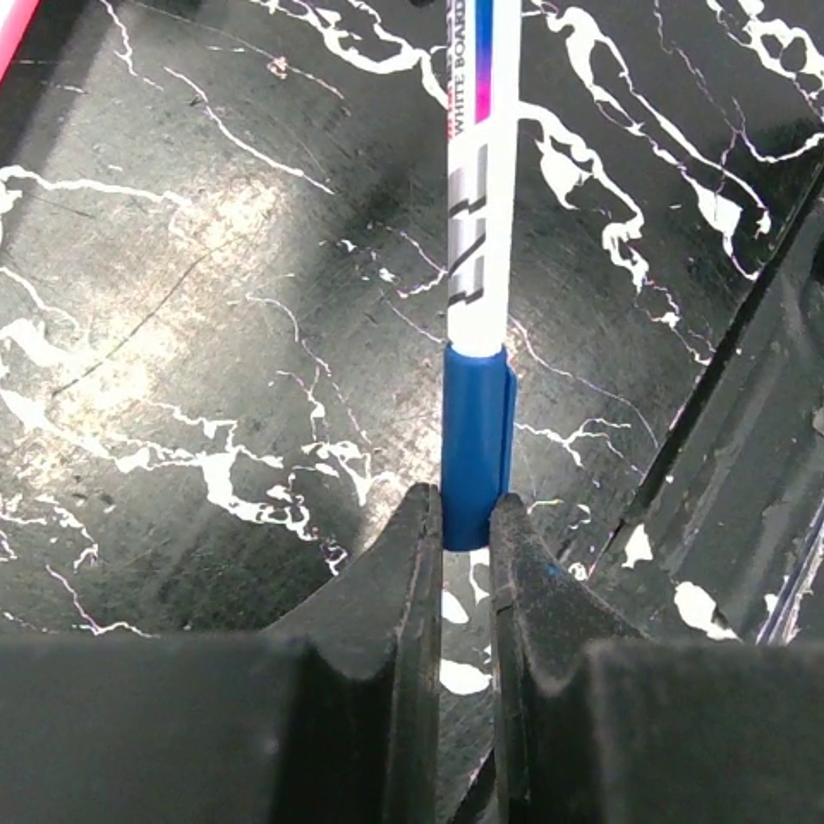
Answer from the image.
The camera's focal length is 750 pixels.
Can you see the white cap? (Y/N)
N
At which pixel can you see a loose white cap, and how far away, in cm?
Not in view
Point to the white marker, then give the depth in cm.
column 476, row 206, 11.4cm
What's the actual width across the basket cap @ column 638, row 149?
Not in view
